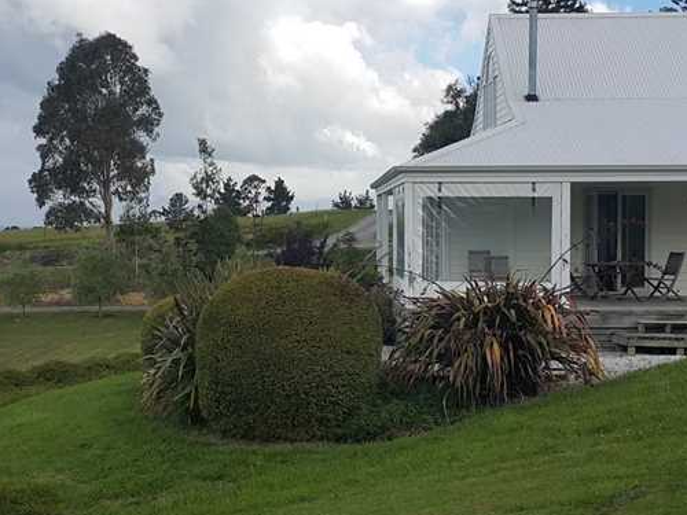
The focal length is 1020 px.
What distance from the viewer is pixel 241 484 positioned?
9362 millimetres

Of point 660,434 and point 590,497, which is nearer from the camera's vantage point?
point 590,497

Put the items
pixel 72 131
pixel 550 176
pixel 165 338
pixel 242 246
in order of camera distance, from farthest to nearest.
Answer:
1. pixel 72 131
2. pixel 242 246
3. pixel 550 176
4. pixel 165 338

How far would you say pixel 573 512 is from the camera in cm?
624

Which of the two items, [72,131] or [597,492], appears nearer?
[597,492]

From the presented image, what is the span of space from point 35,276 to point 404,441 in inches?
1015

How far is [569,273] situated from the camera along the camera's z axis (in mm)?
16195

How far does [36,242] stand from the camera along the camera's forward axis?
6035cm

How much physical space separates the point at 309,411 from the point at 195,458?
1261mm

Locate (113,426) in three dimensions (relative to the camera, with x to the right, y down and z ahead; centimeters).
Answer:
(-271, 199, 1189)

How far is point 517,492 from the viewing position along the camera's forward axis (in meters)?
7.12

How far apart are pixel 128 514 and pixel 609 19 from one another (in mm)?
16852

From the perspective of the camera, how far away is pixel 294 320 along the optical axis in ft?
35.0

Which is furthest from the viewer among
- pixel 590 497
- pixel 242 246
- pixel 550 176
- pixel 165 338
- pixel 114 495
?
pixel 242 246

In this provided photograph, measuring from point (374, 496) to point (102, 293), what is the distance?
26855mm

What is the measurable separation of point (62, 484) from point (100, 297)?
24451 mm

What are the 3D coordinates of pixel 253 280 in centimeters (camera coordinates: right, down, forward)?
(-98, 26, 1106)

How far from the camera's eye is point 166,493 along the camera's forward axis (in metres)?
9.45

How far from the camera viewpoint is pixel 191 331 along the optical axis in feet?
39.3

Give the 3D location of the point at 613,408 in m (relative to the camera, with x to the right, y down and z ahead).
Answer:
(2.59, 1.45, 9.91)

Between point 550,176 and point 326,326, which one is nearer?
point 326,326

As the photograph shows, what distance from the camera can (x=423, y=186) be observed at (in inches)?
632

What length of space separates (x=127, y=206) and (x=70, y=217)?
5.84 metres
